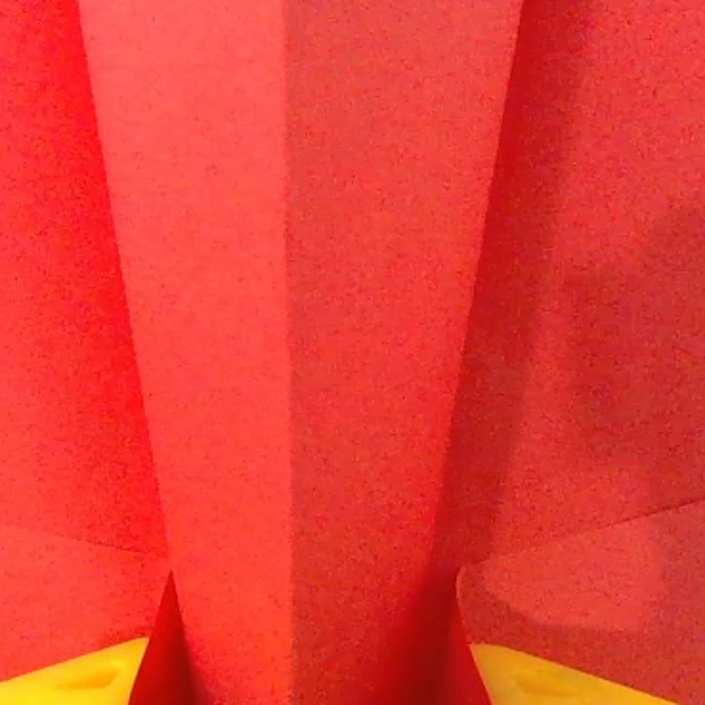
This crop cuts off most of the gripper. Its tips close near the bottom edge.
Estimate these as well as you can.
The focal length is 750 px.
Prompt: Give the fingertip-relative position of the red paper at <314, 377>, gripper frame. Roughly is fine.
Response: It's 0.00 m left, 0.05 m up and 0.01 m back.

